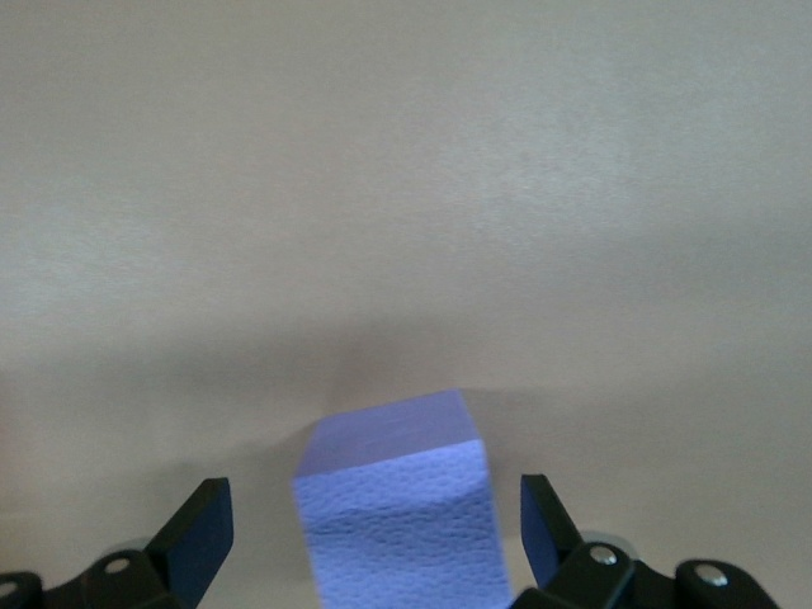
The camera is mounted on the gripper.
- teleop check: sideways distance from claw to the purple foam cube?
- 0.6 cm right.
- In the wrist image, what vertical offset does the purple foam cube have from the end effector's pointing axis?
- 0.9 cm up.
